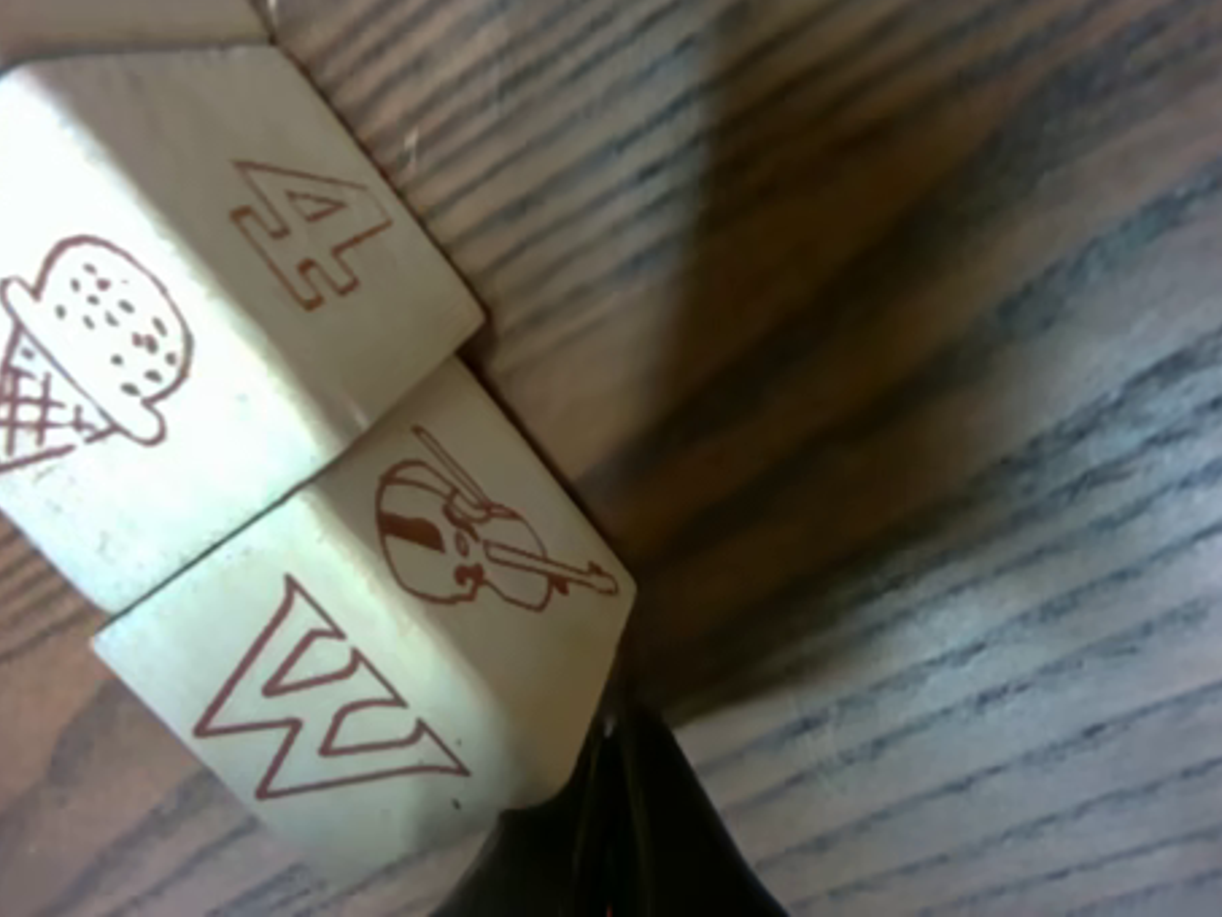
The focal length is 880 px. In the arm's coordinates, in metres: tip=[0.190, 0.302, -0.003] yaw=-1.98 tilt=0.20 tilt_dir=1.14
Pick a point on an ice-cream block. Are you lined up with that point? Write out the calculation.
Ice-cream block: at (155, 298)
Spot straight below the gripper: (615, 705)
Offset right in the image ~ -0.027 m
Offset up in the image ~ 0.054 m
Image right, in the arm's axes = (cos(yaw), sin(yaw)) = (cos(-1.98), sin(-1.98)) = (-0.398, -0.917)
Image up, in the arm's axes = (-sin(yaw), cos(yaw)) = (0.917, -0.398)
Move = offset right * image right + offset up * image up = -0.027 * (-0.398, -0.917) + 0.054 * (0.917, -0.398) = (0.060, 0.003) m
New position = tip + move = (0.190, 0.302) + (0.060, 0.003) = (0.250, 0.305) m
Length of the move = sqrt(0.060**2 + 0.003**2) = 0.060 m
Lined up (within 0.02 m)? 0.060 >= 0.02, so no
